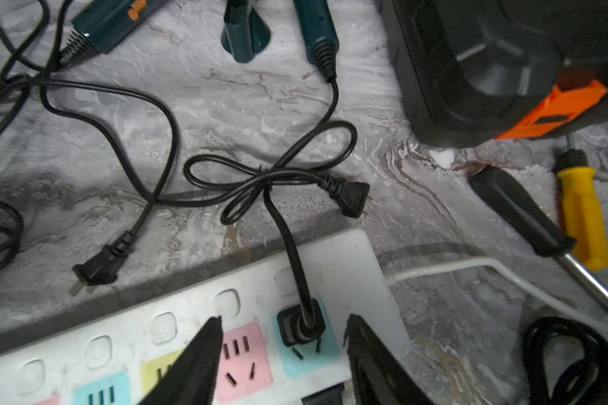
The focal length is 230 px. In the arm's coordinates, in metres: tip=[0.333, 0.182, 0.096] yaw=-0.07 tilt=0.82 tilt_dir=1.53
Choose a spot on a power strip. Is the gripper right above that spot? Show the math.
Power strip: at (100, 365)
Where the gripper would land: (289, 317)
Offset right in the image: about -0.116 m
Offset up in the image: about -0.027 m
Image right, in the arm's axes = (cos(yaw), sin(yaw)) = (cos(-0.07), sin(-0.07)) = (0.998, -0.070)
Image up, in the arm's axes = (-sin(yaw), cos(yaw)) = (0.070, 0.998)
Move = offset right * image right + offset up * image up = -0.116 * (0.998, -0.070) + (-0.027) * (0.070, 0.998) = (-0.118, -0.019) m
Target = tip + move = (0.333, 0.182) + (-0.118, -0.019) = (0.215, 0.163) m
Distance to move = sqrt((-0.118)^2 + (-0.019)^2) = 0.120 m
Lined up (within 0.02 m)? 0.120 >= 0.02, so no
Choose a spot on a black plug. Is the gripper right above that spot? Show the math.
Black plug: at (95, 273)
Where the gripper would land: (289, 317)
Offset right in the image: about -0.138 m
Offset up in the image: about 0.023 m
Image right, in the arm's axes = (cos(yaw), sin(yaw)) = (cos(-0.07), sin(-0.07)) = (0.998, -0.070)
Image up, in the arm's axes = (-sin(yaw), cos(yaw)) = (0.070, 0.998)
Move = offset right * image right + offset up * image up = -0.138 * (0.998, -0.070) + 0.023 * (0.070, 0.998) = (-0.136, 0.033) m
Target = tip + move = (0.333, 0.182) + (-0.136, 0.033) = (0.197, 0.215) m
Distance to move = sqrt((-0.136)^2 + 0.033^2) = 0.140 m
Lined up (within 0.02 m)? 0.140 >= 0.02, so no
